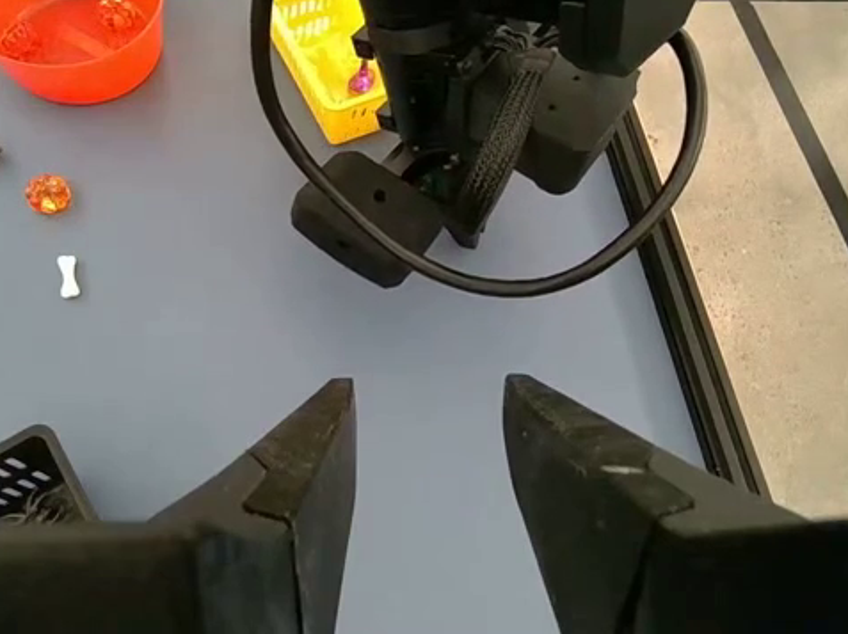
Which direction, left or right, in the image should the small orange trinket near (47, 189) be carried to place it onto the small purple trinket near (363, 80)?
Right

Sweeping a sheet leftward across the whole view, which ends up covered last: the white bone or the small purple trinket near (363, 80)?
The white bone

Turn the image a quarter turn anticlockwise: which of the small purple trinket near (363, 80) or the white bone is then nearer the right-hand edge?
The white bone

If this image were spun half a turn, would the gripper appear right of the white bone?
No

If the gripper closed right now aiming at the small orange trinket near (47, 189), on which side of the small orange trinket near (47, 189), from the camera's view, would the gripper close, right or left?
Right

